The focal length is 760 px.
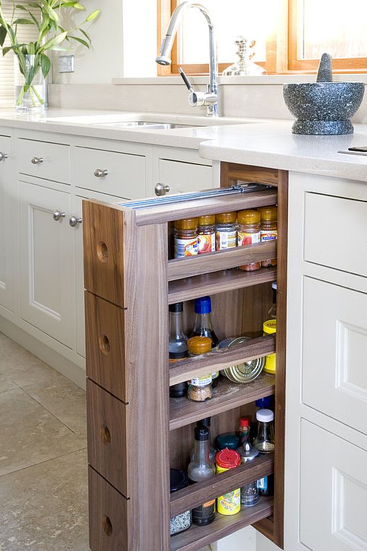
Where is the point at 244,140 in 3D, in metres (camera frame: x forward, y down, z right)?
(1.58, -0.28, 0.13)

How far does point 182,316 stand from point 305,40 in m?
1.47

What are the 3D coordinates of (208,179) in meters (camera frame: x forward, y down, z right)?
(1.79, -0.23, 0.06)

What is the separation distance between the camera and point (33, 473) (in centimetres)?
198

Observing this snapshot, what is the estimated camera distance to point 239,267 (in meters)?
1.42

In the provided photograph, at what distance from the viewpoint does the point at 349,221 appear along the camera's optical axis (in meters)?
1.21

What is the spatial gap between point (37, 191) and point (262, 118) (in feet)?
2.63

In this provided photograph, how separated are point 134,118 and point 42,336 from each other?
2.84ft

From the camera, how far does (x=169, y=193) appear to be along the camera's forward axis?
1.99 meters

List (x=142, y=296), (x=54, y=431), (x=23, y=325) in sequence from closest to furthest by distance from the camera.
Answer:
(x=142, y=296) < (x=54, y=431) < (x=23, y=325)

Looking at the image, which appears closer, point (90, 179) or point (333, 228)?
point (333, 228)

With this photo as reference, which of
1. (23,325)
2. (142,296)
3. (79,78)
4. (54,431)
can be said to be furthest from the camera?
(79,78)

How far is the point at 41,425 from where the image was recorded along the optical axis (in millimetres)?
2257

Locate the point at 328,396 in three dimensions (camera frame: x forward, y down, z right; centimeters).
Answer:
(132, 21, 25)

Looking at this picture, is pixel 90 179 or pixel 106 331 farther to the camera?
pixel 90 179

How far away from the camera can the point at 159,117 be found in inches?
107

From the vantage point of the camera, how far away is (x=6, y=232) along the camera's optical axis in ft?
9.39

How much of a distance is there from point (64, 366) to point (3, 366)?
0.26m

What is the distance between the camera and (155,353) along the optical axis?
1.22 m

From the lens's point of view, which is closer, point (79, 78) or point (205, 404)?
point (205, 404)

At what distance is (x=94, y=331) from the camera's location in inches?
49.5

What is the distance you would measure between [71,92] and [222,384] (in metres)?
2.36

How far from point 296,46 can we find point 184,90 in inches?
17.4
